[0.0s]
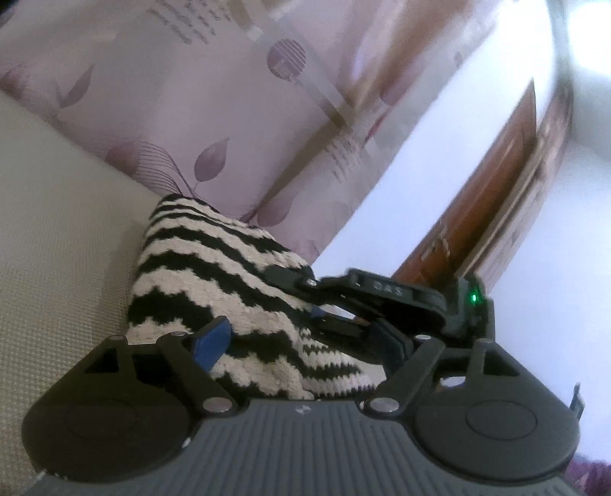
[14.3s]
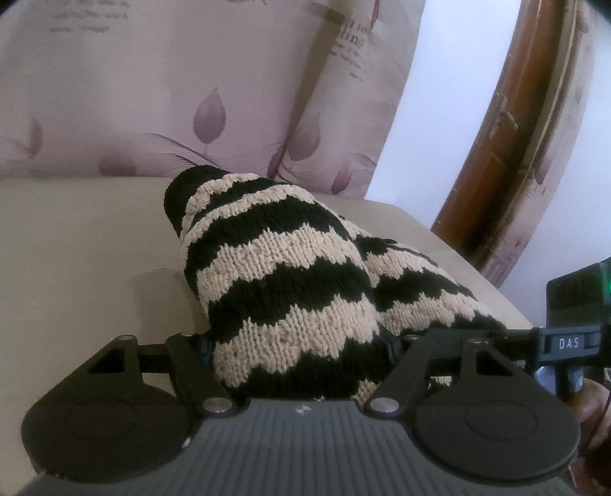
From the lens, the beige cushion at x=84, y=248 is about 22cm away.
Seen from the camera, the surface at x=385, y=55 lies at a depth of 41cm.
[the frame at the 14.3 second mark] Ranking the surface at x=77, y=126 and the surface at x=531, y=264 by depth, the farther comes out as the surface at x=531, y=264.
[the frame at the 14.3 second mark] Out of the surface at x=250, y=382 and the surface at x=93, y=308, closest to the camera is the surface at x=250, y=382.
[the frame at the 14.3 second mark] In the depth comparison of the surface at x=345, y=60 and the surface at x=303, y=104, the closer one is the surface at x=345, y=60.
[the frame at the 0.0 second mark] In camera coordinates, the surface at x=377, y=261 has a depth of 94cm.
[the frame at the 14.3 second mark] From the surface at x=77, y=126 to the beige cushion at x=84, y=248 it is 19cm.
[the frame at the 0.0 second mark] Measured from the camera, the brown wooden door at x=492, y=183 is 109cm away.
